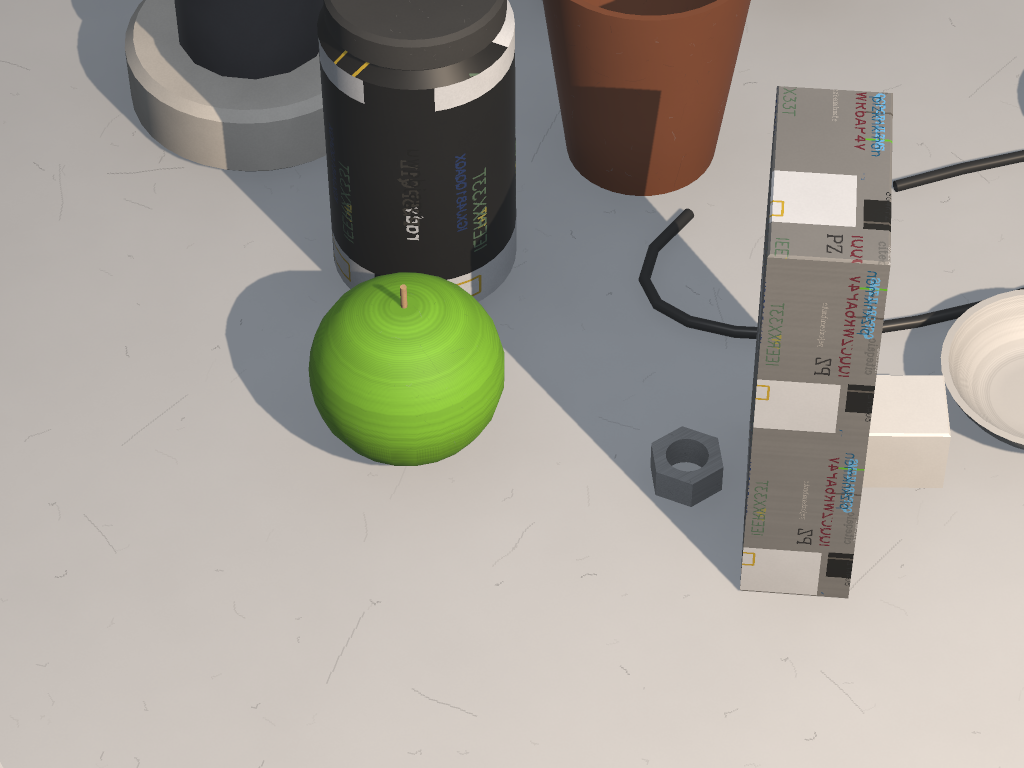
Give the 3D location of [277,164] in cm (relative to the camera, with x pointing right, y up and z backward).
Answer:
(-9.9, 9.3, -122.9)

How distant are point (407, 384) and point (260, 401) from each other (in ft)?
0.310

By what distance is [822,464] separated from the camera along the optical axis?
3.357 feet

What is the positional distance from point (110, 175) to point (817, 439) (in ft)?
1.213

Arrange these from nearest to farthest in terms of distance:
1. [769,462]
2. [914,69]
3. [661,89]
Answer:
1. [769,462]
2. [661,89]
3. [914,69]

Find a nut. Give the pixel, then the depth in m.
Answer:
(690,452), 1.119 m

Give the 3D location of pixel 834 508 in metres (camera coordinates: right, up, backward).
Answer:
(0.115, -0.044, -1.040)

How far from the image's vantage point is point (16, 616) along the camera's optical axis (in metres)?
1.074

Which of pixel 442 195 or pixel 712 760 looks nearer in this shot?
pixel 712 760

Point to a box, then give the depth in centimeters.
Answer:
(817, 338), 97.7 centimeters

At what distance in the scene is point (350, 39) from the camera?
107.8 cm

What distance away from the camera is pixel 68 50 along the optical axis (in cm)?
128.9

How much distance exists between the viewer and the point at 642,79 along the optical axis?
116.3 centimetres

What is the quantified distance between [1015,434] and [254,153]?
0.338 meters

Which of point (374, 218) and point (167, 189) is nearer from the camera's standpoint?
point (374, 218)

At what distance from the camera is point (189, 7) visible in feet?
3.958

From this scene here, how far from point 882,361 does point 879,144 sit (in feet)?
0.618

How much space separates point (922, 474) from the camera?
3.632 ft

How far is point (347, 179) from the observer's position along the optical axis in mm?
1131
